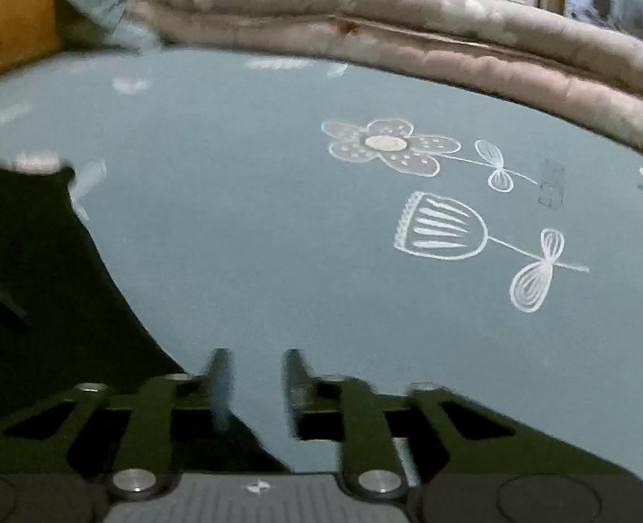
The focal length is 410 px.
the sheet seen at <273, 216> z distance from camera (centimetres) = 35.5
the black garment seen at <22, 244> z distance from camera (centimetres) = 29.8
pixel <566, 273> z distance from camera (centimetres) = 30.9
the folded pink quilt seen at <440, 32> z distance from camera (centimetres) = 72.9
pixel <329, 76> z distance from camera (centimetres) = 74.4
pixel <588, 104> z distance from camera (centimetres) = 61.3
